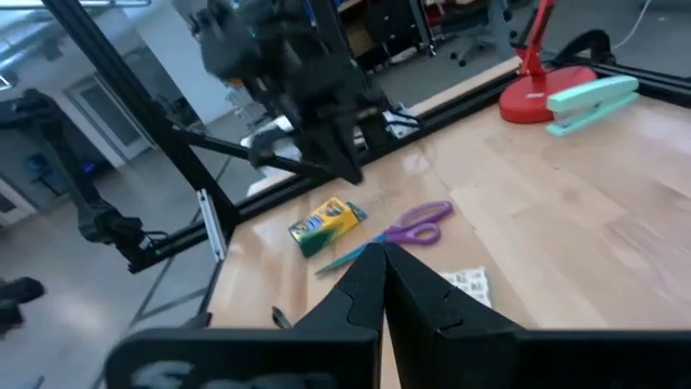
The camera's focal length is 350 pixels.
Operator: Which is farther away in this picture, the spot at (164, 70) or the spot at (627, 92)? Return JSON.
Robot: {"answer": "spot at (164, 70)"}
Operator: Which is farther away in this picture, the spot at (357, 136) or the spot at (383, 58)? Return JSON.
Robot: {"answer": "spot at (383, 58)"}
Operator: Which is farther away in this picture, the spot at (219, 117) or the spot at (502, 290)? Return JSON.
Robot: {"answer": "spot at (219, 117)"}
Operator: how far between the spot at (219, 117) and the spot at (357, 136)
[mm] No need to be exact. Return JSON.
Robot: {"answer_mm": 5283}
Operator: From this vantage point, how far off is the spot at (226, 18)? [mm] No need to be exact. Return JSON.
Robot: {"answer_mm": 340}
